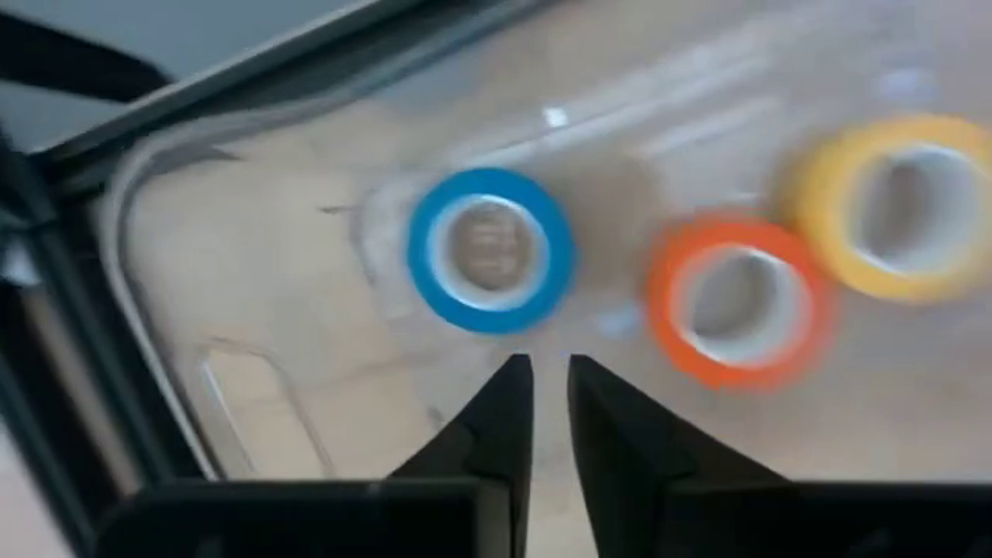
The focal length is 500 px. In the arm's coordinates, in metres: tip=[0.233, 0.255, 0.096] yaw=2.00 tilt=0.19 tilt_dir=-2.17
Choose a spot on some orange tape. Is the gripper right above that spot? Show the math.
Orange tape: at (737, 299)
Spot straight below the gripper: (548, 300)
Offset right in the picture ≈ 0.071 m
Offset up in the picture ≈ -0.002 m
Picture right, in the arm's axes = (cos(yaw), sin(yaw)) = (cos(2.00), sin(2.00)) = (-0.416, 0.909)
Picture up, in the arm's axes = (-sin(yaw), cos(yaw)) = (-0.909, -0.416)
Move = offset right · picture right + offset up · picture up = 0.071 · (-0.416, 0.909) + (-0.002) · (-0.909, -0.416) = (-0.028, 0.065) m
New position = tip + move = (0.233, 0.255) + (-0.028, 0.065) = (0.205, 0.320) m
Length of the move = √((-0.028)² + 0.065²) = 0.071 m
Lined up (within 0.02 m)? 0.071 ≥ 0.02, so no
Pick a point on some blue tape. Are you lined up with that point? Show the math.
Blue tape: at (492, 251)
Spot straight below the gripper: (548, 300)
Offset right in the picture ≈ -0.024 m
Offset up in the picture ≈ 0.013 m
Picture right, in the arm's axes = (cos(yaw), sin(yaw)) = (cos(2.00), sin(2.00)) = (-0.416, 0.909)
Picture up, in the arm's axes = (-sin(yaw), cos(yaw)) = (-0.909, -0.416)
Move = offset right · picture right + offset up · picture up = -0.024 · (-0.416, 0.909) + 0.013 · (-0.909, -0.416) = (-0.002, -0.027) m
New position = tip + move = (0.233, 0.255) + (-0.002, -0.027) = (0.231, 0.228) m
Length of the move = √((-0.002)² + (-0.027)²) = 0.027 m
Lined up (within 0.02 m)? 0.027 ≥ 0.02, so no
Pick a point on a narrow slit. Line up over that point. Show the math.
Narrow slit: at (546, 385)
Spot straight below the gripper: (548, 300)
Offset right in the picture ≈ -0.001 m
Offset up in the picture ≈ -0.045 m
Picture right, in the arm's axes = (cos(yaw), sin(yaw)) = (cos(2.00), sin(2.00)) = (-0.416, 0.909)
Picture up, in the arm's axes = (-sin(yaw), cos(yaw)) = (-0.909, -0.416)
Move = offset right · picture right + offset up · picture up = -0.001 · (-0.416, 0.909) + (-0.045) · (-0.909, -0.416) = (0.041, 0.018) m
New position = tip + move = (0.233, 0.255) + (0.041, 0.018) = (0.274, 0.273) m
Length of the move = √(0.041² + 0.018²) = 0.045 m
Lined up before moving (within 0.02 m)? 0.045 ≥ 0.02, so no
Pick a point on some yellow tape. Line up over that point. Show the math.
Yellow tape: at (892, 203)
Spot straight below the gripper: (548, 300)
Offset right in the picture ≈ 0.117 m
Offset up in the picture ≈ 0.034 m
Picture right, in the arm's axes = (cos(yaw), sin(yaw)) = (cos(2.00), sin(2.00)) = (-0.416, 0.909)
Picture up, in the arm's axes = (-sin(yaw), cos(yaw)) = (-0.909, -0.416)
Move = offset right · picture right + offset up · picture up = 0.117 · (-0.416, 0.909) + 0.034 · (-0.909, -0.416) = (-0.080, 0.092) m
New position = tip + move = (0.233, 0.255) + (-0.080, 0.092) = (0.153, 0.347) m
Length of the move = √((-0.080)² + 0.092²) = 0.122 m
Lined up before moving (within 0.02 m)? 0.122 ≥ 0.02, so no
